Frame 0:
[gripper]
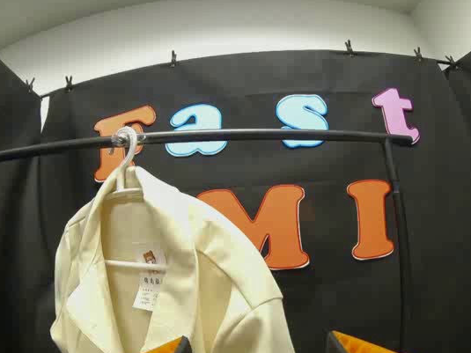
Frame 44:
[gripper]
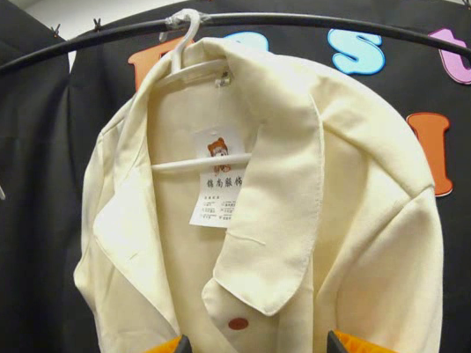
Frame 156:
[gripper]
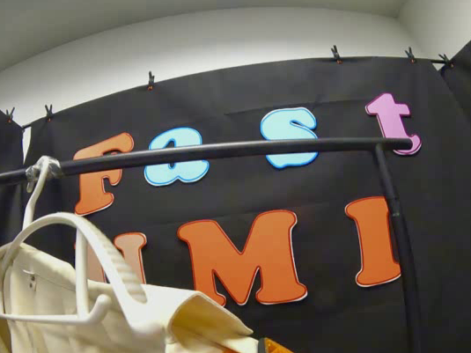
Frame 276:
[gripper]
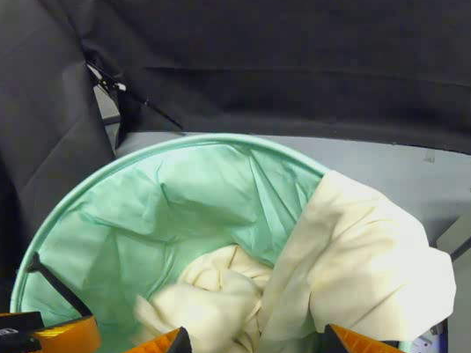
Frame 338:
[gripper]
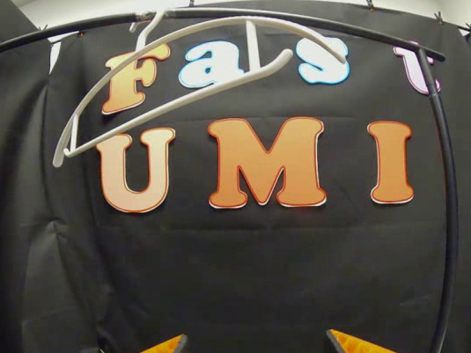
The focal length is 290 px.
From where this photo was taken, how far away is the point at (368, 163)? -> ~85.6 cm.
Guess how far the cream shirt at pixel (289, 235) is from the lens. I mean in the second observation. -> ~15.0 cm.
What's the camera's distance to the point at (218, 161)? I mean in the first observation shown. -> ~103.8 cm.
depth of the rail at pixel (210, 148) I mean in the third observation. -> ~30.1 cm.
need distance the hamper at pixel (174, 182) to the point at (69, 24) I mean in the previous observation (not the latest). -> ~84.4 cm.
